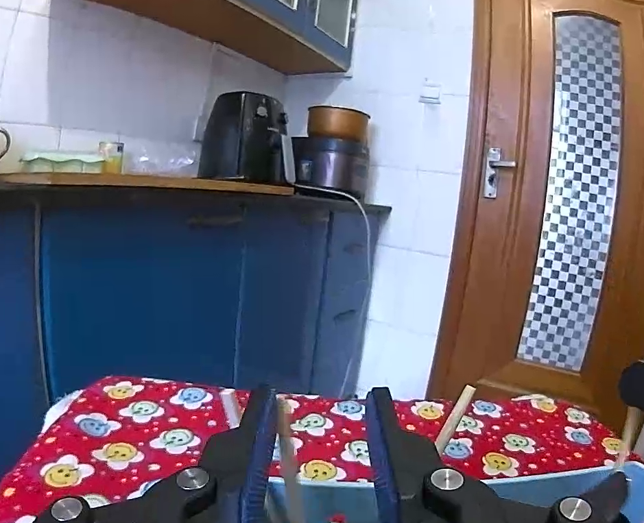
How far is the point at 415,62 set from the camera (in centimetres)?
146.9

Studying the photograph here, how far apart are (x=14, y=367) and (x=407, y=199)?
1.356 m

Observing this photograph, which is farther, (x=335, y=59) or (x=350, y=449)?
(x=335, y=59)

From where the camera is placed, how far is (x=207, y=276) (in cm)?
83.4

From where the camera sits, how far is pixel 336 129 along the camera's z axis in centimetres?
141.8

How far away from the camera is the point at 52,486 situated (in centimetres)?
21.8

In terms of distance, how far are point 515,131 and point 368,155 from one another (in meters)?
0.540

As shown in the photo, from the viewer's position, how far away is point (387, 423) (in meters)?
0.096

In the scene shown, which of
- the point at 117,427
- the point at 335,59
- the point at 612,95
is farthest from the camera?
the point at 335,59

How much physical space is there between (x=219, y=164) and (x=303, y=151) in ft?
1.170

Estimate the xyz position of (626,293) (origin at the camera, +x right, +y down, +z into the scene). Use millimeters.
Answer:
(1035, 92, 1169)

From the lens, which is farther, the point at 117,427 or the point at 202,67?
the point at 202,67

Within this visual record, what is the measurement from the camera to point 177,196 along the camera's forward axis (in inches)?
28.47

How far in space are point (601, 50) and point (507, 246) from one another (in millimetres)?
828

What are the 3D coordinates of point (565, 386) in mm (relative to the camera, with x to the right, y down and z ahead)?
(871, 433, 1287)

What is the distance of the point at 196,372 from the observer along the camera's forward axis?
0.846 meters

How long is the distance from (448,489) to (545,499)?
12.8cm

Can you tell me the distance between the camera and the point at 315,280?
1227mm

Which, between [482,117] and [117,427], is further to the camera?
[482,117]

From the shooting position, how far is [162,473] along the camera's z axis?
272 millimetres

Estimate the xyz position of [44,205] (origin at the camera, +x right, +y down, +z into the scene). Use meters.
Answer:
(-0.390, -0.084, 0.503)

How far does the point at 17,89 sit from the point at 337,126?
40.15 inches

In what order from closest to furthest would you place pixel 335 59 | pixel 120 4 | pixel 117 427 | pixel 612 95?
pixel 117 427 → pixel 120 4 → pixel 612 95 → pixel 335 59
